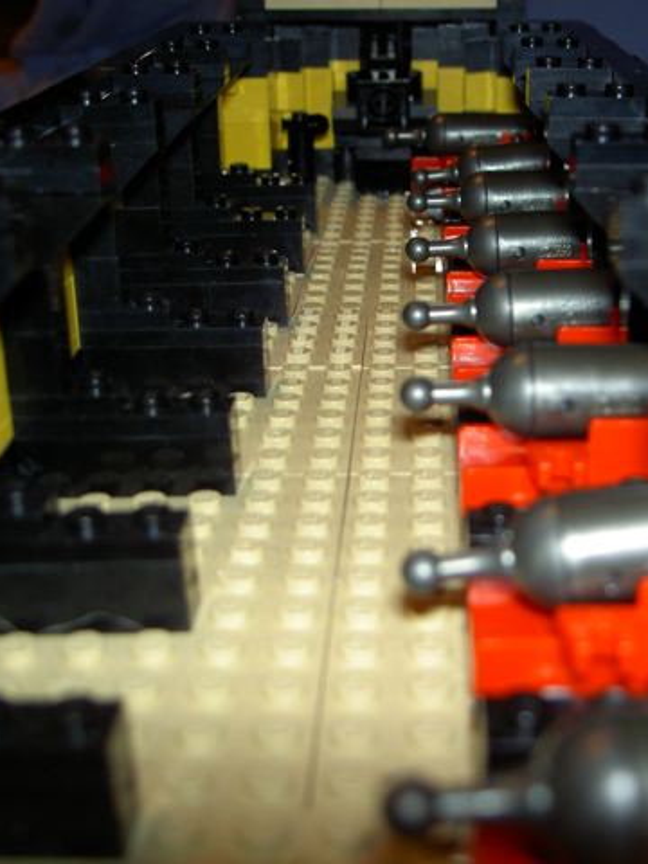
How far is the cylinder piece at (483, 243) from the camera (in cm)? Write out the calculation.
Opposite edges: (407, 259), (579, 229)
Real size ~ 3.2 cm
Size in pixels = sqrt((579 - 407)**2 + (259 - 229)**2) = 175 px
Focal length ~ 1300 px
Depth = focal length * real size / size in pixels = 1300 * 3.2 / 175 = 23.8 cm
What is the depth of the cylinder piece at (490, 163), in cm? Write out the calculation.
Opposite edges: (413, 173), (551, 153)
Real size ~ 3.3 cm
Size in pixels = sqrt((551 - 413)**2 + (173 - 153)**2) = 139 px
Depth = focal length * real size / size in pixels = 1300 * 3.3 / 139 = 30.9 cm
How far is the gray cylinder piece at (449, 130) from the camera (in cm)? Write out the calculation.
Opposite edges: (382, 137), (533, 130)
Real size ~ 4.1 cm
Size in pixels = sqrt((533 - 382)**2 + (137 - 130)**2) = 151 px
Depth = focal length * real size / size in pixels = 1300 * 4.1 / 151 = 35.3 cm
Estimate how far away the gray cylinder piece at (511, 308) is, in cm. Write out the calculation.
Opposite edges: (403, 322), (618, 290)
Real size ~ 3.3 cm
Size in pixels = sqrt((618 - 403)**2 + (322 - 290)**2) = 217 px
Depth = focal length * real size / size in pixels = 1300 * 3.3 / 217 = 19.8 cm
